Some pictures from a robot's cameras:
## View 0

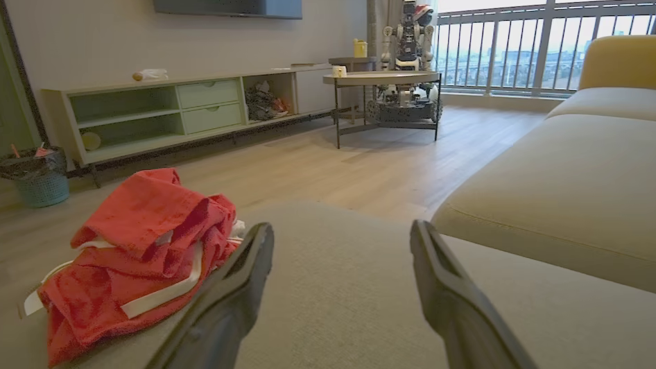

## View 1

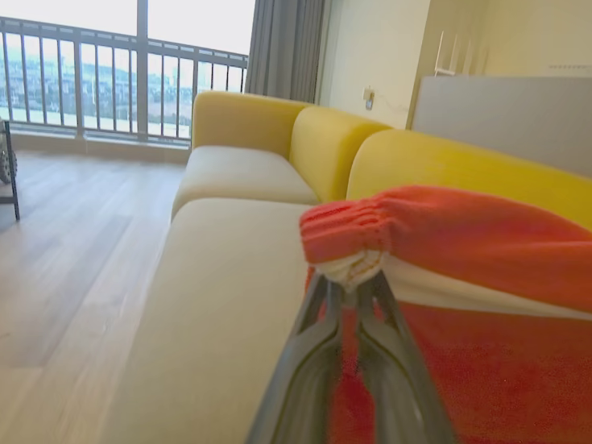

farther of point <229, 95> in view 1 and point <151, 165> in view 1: Point <151, 165> in view 1.
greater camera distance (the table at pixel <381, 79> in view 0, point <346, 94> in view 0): Point <346, 94> in view 0.
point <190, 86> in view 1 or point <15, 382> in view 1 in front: Point <15, 382> in view 1.
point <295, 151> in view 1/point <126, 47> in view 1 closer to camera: Point <295, 151> in view 1.
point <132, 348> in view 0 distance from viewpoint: 0.30 m.
